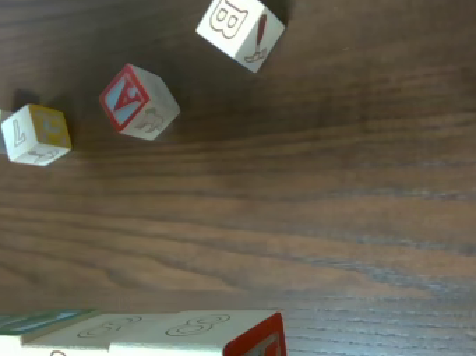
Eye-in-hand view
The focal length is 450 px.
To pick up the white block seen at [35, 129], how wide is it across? It's about 4.2 cm across.
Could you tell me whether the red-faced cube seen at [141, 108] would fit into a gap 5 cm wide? yes
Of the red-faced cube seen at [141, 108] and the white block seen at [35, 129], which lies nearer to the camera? The red-faced cube is the nearer one.
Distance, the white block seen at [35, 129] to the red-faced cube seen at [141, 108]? Somewhere around 9.1 cm.
